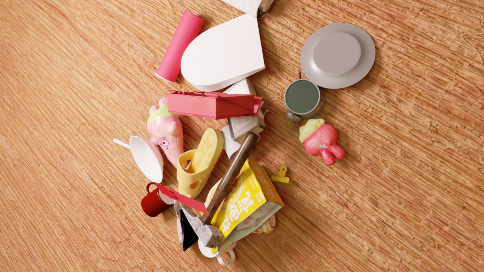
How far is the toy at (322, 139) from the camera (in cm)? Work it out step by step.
Edges: (312, 119), (331, 165)
Real size ≈ 12.5 cm
Size in the image = sqrt((331 - 312)^2 + (165 - 119)^2) = 50 px
Focal length ≈ 350 px
Distance from the camera = focal length * real size / size in the image = 350 * 12.5 / 50 = 87.5 cm
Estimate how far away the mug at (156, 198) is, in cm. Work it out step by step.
Edges: (148, 183), (168, 208)
Real size ≈ 10.2 cm
Size in the image = sqrt((168 - 148)^2 + (208 - 183)^2) = 32 px
Distance from the camera = focal length * real size / size in the image = 350 * 10.2 / 32 = 111.6 cm
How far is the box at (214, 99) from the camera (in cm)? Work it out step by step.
Edges: (241, 15), (240, 116)
Real size ≈ 27.0 cm
Size in the image = sqrt((241 - 240)^2 + (116 - 15)^2) = 101 px
Distance from the camera = focal length * real size / size in the image = 350 * 27.0 / 101 = 93.6 cm
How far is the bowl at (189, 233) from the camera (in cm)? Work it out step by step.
Edges: (181, 210), (184, 251)
Real size ≈ 12.3 cm
Size in the image = sqrt((184 - 181)^2 + (251 - 210)^2) = 41 px
Distance from the camera = focal length * real size / size in the image = 350 * 12.3 / 41 = 105.0 cm
